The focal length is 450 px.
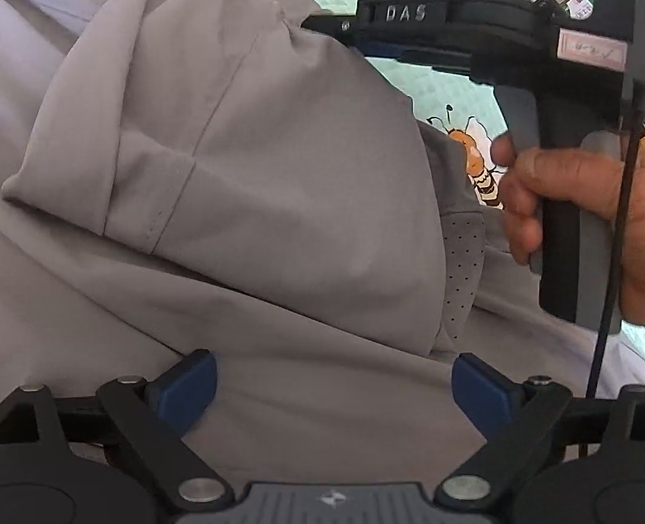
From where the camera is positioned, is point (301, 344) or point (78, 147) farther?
point (301, 344)

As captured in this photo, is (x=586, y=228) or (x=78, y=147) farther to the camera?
(x=586, y=228)

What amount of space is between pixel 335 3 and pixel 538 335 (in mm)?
299

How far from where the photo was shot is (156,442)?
7.5 cm

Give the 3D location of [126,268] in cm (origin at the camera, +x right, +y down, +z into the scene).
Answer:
(-6.0, 0.2, 12.8)

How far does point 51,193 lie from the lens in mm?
117

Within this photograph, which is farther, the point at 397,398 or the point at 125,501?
the point at 397,398

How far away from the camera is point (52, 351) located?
0.11 metres

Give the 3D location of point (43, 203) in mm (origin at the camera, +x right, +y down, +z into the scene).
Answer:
(-85, -17, 117)

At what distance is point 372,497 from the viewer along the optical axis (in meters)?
0.06

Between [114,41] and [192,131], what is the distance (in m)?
0.04

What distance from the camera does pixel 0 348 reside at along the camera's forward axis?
0.10 meters

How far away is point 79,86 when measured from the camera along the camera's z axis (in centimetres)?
12.2

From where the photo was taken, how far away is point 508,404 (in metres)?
0.10

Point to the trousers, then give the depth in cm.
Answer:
(99, 143), 12.1 cm

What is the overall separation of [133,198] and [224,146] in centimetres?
3.8

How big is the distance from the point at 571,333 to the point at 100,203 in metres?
0.29

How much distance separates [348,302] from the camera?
0.16 metres
